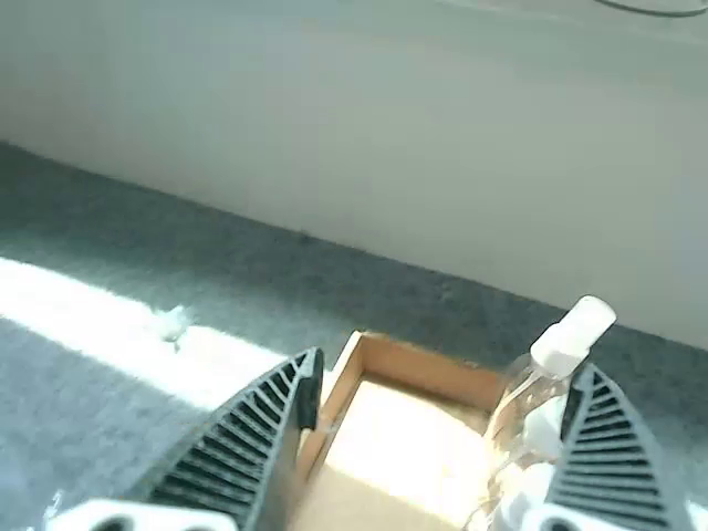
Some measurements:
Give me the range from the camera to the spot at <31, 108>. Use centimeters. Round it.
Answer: 55
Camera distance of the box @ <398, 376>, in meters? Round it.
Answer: 0.37
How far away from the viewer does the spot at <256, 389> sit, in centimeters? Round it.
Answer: 10
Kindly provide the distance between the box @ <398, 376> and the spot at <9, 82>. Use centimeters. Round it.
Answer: 52
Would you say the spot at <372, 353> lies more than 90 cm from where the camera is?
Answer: No.
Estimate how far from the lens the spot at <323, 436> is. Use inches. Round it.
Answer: 13
